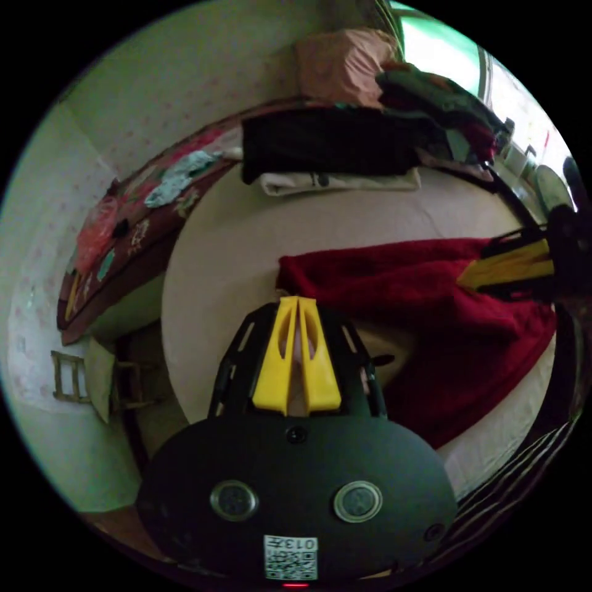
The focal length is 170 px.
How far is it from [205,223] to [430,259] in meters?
0.414

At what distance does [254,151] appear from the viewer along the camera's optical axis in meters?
0.224

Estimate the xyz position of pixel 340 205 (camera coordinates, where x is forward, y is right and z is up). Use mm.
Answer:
(274, 73, 167)

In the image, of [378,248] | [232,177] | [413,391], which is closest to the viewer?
[413,391]

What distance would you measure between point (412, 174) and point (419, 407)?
399mm

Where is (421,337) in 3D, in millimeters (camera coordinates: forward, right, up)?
(176, 150, -45)

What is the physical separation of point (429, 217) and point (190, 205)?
64.9 centimetres

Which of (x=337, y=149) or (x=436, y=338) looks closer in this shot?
(x=436, y=338)

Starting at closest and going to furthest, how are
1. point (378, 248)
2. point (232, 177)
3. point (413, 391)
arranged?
1. point (413, 391)
2. point (378, 248)
3. point (232, 177)

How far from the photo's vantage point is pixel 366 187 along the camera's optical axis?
277 mm

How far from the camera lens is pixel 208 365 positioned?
213 millimetres

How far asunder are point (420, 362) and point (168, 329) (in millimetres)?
364

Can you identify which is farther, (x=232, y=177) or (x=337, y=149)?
(x=232, y=177)

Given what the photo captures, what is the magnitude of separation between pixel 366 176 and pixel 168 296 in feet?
1.428

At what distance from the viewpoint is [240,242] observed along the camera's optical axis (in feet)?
0.909

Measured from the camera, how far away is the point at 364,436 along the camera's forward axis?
4.3cm

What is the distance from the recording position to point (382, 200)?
0.267 m

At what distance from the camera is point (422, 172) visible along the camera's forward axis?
0.288m

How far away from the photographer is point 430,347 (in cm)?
15.4

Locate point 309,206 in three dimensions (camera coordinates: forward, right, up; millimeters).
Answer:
(281, 20, 166)

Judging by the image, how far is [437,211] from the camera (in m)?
0.244

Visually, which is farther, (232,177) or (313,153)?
(232,177)
